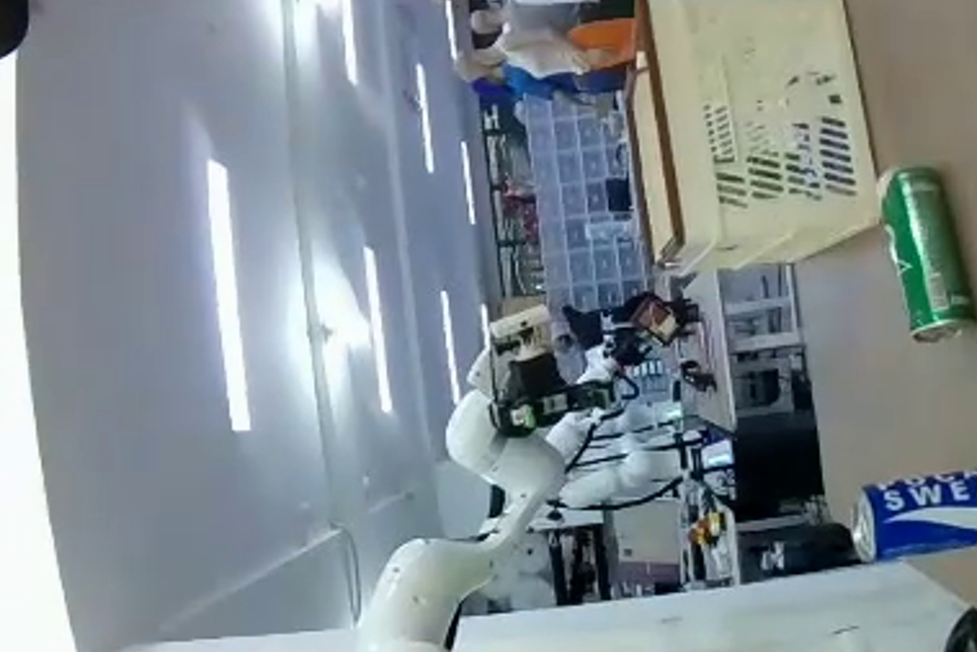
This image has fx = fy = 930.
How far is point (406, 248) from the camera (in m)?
5.410
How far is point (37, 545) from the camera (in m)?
2.252
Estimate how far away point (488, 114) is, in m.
5.770
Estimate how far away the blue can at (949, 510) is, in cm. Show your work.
True size: about 4.6 cm
Opposite edges: (944, 475), (955, 547)
Apparent size = sqrt((955 - 944)^2 + (547 - 475)^2) = 73 px
Distance = focal length * true size / apparent size = 930 * 4.6 / 73 = 58.6 cm
